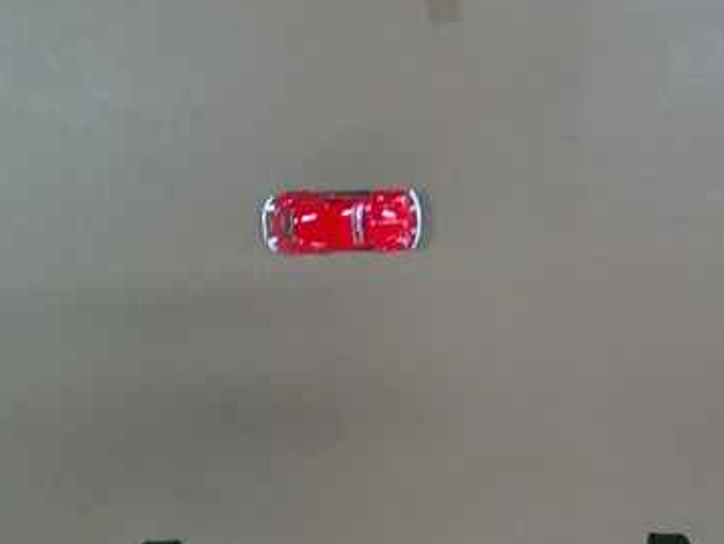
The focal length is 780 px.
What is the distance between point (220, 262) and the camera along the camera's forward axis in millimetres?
620

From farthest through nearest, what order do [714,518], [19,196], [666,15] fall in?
1. [19,196]
2. [714,518]
3. [666,15]

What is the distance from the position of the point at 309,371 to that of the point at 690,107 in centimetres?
35.1

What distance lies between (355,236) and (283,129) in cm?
10.0

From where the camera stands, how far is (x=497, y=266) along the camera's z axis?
0.58m

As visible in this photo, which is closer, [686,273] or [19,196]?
[686,273]

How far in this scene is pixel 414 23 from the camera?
22.19 inches

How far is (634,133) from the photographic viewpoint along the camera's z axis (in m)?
0.55

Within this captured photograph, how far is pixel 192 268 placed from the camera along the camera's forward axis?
62.5 centimetres

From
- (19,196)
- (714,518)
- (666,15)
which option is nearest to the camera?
(666,15)

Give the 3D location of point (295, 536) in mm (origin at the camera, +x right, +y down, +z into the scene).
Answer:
(-52, 215, 649)

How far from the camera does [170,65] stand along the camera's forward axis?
1.969ft

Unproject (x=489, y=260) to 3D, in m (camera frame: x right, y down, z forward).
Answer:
(0.097, -0.008, 0.584)

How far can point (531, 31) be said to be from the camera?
21.65 inches

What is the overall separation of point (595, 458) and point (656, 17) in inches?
13.25

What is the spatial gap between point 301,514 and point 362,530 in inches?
1.99

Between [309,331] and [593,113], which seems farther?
[309,331]

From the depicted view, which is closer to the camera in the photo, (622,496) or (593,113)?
(593,113)

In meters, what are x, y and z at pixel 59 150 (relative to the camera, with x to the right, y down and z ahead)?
(-0.227, -0.093, 0.626)

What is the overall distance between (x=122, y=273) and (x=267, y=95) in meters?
0.18

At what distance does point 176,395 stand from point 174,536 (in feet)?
0.40

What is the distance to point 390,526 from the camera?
0.64 meters

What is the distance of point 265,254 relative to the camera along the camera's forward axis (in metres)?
0.61
